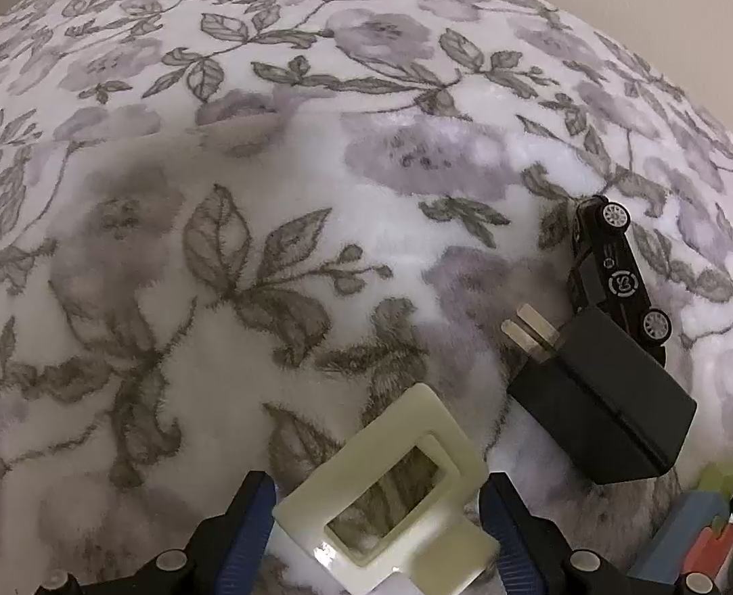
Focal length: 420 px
Looking at this photo, is the point at (550, 476) farther from the camera than the point at (173, 111)?

no

camera distance: the point at (707, 263) less than the point at (196, 575)?

no

Let me know the depth of the point at (503, 521). Use cm. Answer in a sentence.

Its depth is about 8.5 centimeters.

At what distance from the camera does the point at (390, 226) appear in cm? Tell me briefly.

15.4 centimeters, roughly.

What's the distance from my viewpoint to the point at (458, 147) in cm? Tell me briefly.

About 17.1 centimeters.

I'd like to know the distance between the point at (550, 476) and the point at (503, 521). Use cm. Tell me briefly.

About 4.8 centimeters.

